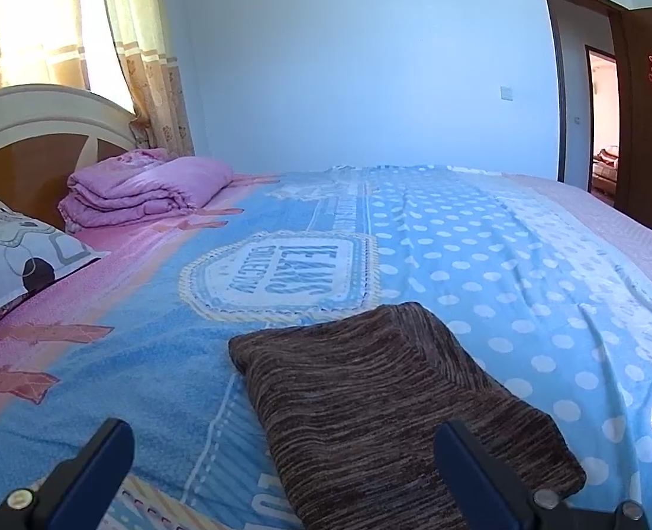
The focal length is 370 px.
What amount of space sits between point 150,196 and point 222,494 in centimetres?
94.5

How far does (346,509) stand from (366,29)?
8.191 ft

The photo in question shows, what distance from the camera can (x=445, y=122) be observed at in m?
2.19

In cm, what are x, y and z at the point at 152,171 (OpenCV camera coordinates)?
(-54.2, -31.8, 104.1)

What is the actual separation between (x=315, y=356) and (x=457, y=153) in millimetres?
2311

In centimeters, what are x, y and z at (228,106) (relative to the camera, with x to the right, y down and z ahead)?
(-63.0, -111.0, 225.5)

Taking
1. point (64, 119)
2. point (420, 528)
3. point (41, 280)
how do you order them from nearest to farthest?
1. point (420, 528)
2. point (41, 280)
3. point (64, 119)

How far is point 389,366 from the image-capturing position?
300 mm

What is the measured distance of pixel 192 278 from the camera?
0.56 metres

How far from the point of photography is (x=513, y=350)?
1.187 ft

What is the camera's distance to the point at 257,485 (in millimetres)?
219

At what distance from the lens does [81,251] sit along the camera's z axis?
652 millimetres

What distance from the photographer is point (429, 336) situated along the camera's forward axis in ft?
1.10

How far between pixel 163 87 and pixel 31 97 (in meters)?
0.83

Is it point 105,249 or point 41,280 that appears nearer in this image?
point 41,280

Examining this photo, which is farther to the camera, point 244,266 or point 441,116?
point 441,116

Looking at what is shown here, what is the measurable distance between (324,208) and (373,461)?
0.73 metres

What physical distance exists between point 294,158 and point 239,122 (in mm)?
452

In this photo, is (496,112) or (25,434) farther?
(496,112)

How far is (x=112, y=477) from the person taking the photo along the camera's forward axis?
0.07m

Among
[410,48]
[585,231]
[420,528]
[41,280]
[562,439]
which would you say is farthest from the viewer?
[410,48]

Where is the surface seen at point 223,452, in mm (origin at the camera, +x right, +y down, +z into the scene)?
(-78, 145, 246)

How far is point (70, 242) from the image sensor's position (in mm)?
632
